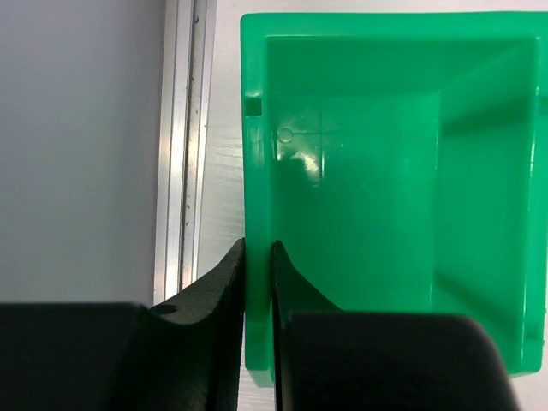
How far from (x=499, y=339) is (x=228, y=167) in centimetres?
16.7

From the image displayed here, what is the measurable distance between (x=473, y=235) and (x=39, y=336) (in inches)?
6.94

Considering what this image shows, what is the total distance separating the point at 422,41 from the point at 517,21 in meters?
0.038

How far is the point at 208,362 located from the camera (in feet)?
0.202

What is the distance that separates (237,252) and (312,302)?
51 mm

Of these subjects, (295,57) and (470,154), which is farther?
(470,154)

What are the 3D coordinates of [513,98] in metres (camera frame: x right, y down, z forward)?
(0.100, -0.045, 0.137)

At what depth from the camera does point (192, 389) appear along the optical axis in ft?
0.200

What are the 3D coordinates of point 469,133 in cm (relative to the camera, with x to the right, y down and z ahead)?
(9.7, -3.7, 16.3)

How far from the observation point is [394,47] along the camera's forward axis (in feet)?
0.435

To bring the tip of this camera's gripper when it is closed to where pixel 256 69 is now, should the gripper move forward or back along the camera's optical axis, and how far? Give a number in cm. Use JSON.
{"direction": "back", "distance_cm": 2.1}

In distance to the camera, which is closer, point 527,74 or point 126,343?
point 126,343

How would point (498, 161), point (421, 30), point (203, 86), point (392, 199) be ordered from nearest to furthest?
point (421, 30)
point (498, 161)
point (392, 199)
point (203, 86)

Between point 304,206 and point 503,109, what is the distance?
10.5cm

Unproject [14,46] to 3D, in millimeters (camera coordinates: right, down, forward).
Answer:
(-106, -66, 136)

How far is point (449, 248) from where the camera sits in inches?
7.05

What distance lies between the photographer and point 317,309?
79 mm

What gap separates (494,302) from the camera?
149mm

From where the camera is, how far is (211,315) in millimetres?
70

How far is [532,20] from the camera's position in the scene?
0.419ft

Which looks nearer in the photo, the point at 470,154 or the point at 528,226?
the point at 528,226

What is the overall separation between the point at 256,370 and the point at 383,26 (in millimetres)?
137

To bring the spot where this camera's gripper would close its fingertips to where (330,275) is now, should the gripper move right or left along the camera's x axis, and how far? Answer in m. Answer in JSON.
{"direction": "right", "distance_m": 0.039}

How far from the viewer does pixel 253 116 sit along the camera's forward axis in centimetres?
12.8

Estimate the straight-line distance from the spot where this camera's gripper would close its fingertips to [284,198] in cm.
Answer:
5.3

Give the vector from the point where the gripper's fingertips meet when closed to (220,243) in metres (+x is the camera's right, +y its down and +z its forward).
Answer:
(-0.028, 0.006, 0.069)

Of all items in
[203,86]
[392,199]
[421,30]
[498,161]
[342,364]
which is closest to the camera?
[342,364]
